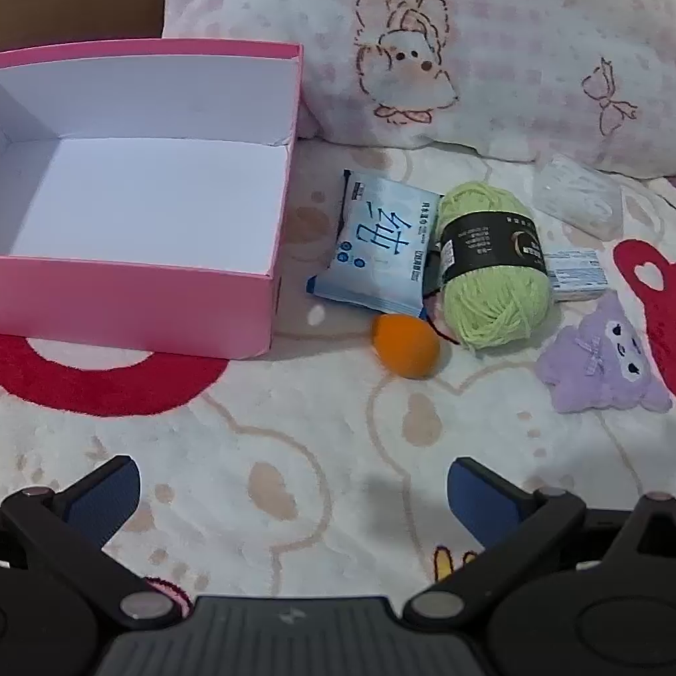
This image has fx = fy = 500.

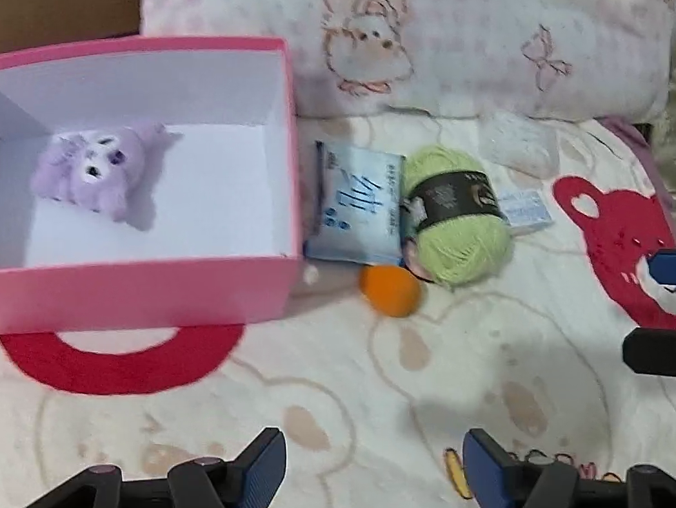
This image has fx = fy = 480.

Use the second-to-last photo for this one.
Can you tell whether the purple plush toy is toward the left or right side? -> right
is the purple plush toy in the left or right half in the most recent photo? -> left
